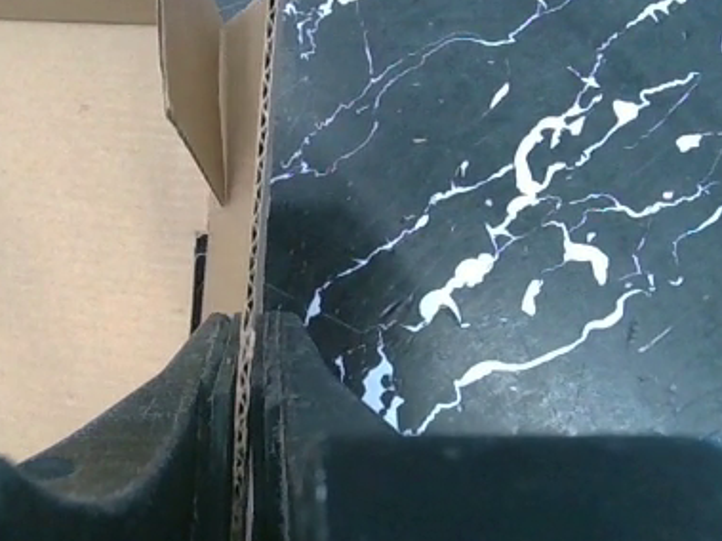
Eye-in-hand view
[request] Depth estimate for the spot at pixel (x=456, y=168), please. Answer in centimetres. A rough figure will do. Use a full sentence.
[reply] Looking through the camera, the spot at pixel (x=456, y=168) is about 25 cm away.
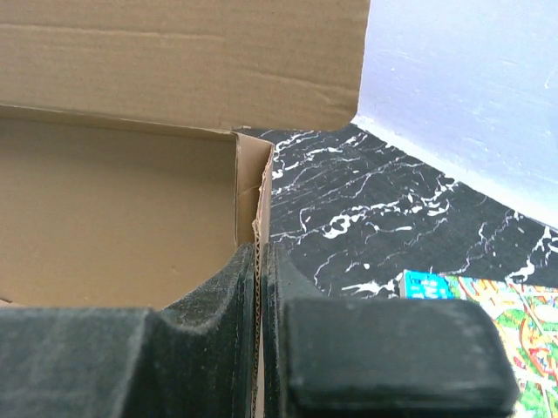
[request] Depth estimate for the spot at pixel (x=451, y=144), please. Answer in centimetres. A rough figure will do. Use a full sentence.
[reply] Looking through the camera, the spot at pixel (x=451, y=144) is about 46 cm away.
